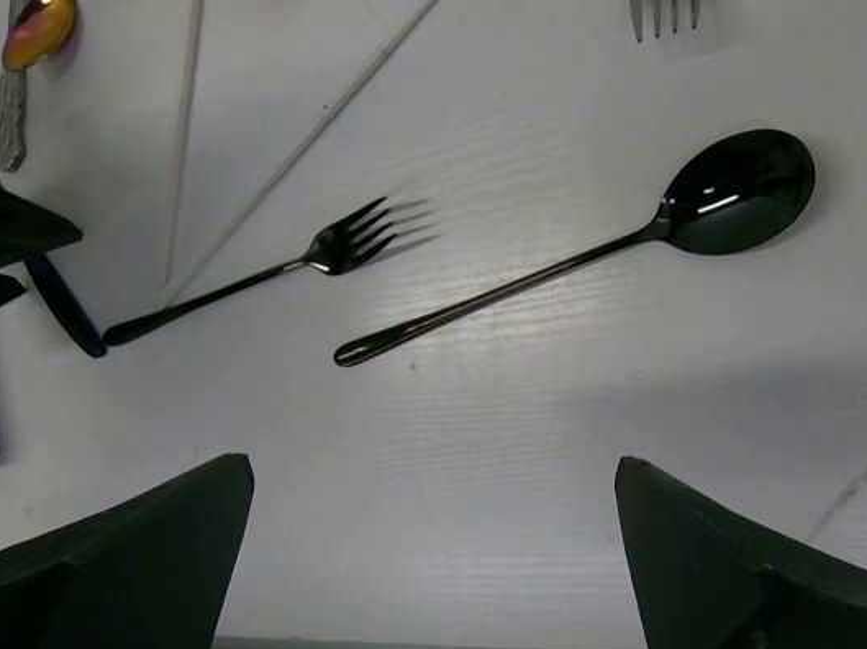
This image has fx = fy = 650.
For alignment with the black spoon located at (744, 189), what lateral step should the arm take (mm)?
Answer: Compared with the fingertips, the black spoon located at (744, 189) sits off to the side by 102 millimeters to the right.
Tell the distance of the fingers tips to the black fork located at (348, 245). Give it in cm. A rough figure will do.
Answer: Straight-line range from the fingertips to the black fork located at (348, 245): 18 centimeters.
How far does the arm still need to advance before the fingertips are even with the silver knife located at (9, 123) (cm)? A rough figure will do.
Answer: Only counting the approach direction, the silver knife located at (9, 123) is forward of the fingertip plane by 28 centimeters.
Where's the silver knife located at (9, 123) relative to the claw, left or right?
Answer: Relative to the gripper, the silver knife located at (9, 123) is on the left.
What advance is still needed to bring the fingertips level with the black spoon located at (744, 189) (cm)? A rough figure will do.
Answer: The forward offset of the black spoon located at (744, 189) from the gripper's fingertips along the gripper's pointing direction is 11 centimeters.
